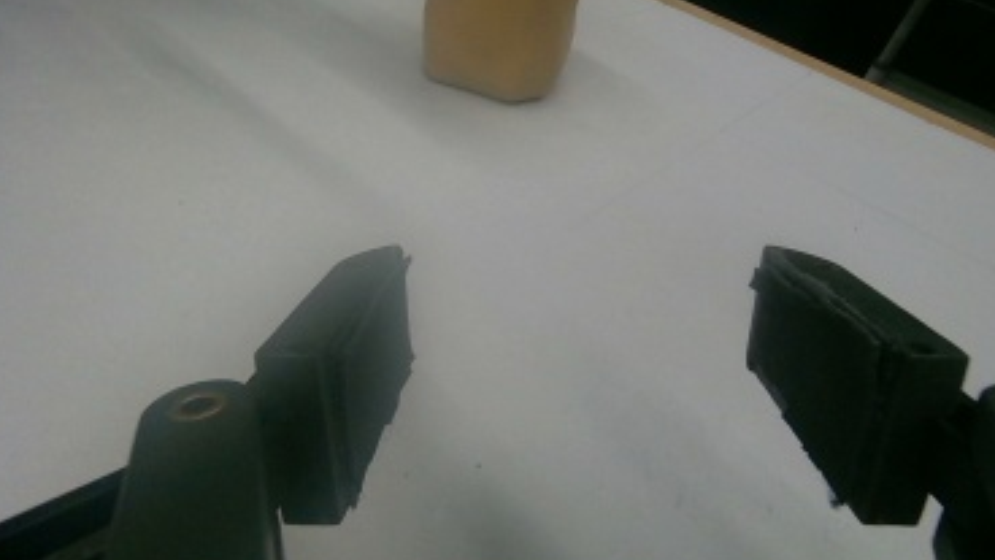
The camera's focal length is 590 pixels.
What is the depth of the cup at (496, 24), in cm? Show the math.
Actual size ≈ 6.6 cm
Edges: (425, 24), (574, 24)
Size in the image = 574 − 425 = 149 px
Depth = focal length × actual size / size in the image = 590 × 6.6 / 149 = 26.1 cm
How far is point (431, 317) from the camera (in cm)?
16.8
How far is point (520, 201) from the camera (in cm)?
21.9
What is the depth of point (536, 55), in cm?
25.9
